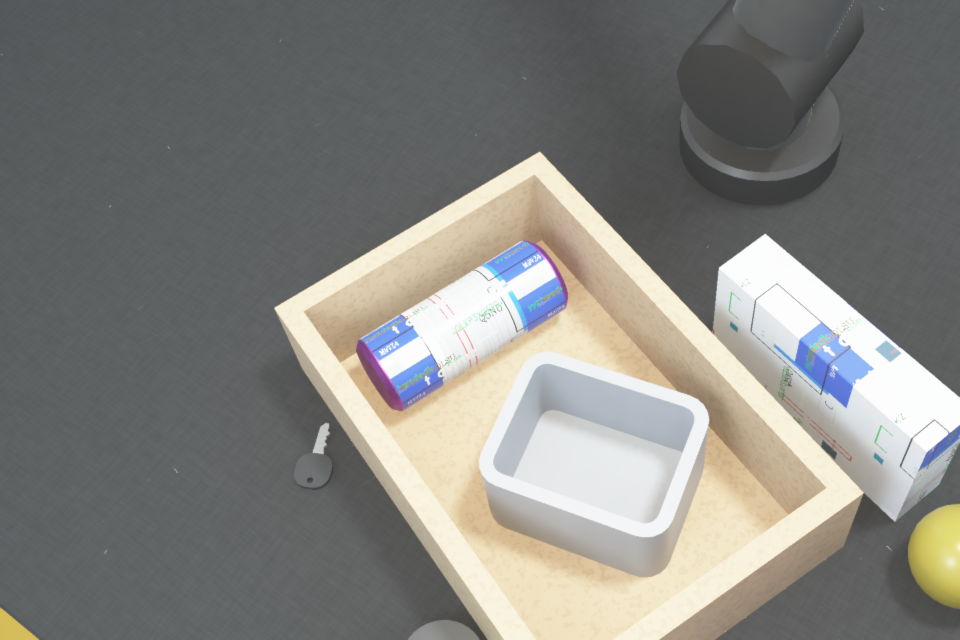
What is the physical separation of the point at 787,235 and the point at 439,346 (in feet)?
0.846

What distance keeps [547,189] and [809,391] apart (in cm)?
20.7

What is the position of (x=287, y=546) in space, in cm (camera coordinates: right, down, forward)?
(-11.8, 13.9, 74.1)

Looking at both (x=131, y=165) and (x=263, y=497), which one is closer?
(x=263, y=497)

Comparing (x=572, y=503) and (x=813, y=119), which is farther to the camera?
(x=813, y=119)

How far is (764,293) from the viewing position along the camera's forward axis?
69.1cm

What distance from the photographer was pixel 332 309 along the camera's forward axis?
75.8 centimetres

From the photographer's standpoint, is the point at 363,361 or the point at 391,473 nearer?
the point at 391,473

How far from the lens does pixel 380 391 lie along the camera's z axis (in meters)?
0.772

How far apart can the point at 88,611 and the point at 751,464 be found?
1.344 ft

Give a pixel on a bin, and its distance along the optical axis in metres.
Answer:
[595,462], 0.742 metres

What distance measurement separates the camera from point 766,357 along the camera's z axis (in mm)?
722

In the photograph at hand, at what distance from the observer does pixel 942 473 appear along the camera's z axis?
0.699 metres

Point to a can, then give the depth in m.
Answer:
(462, 325), 0.752 m

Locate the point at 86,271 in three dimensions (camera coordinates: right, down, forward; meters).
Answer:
(-0.284, -0.035, 0.874)

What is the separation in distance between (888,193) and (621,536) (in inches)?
13.27

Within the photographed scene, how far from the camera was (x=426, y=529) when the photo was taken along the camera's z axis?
0.663 metres

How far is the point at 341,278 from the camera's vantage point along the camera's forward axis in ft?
2.470

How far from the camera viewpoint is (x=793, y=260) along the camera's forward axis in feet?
2.300
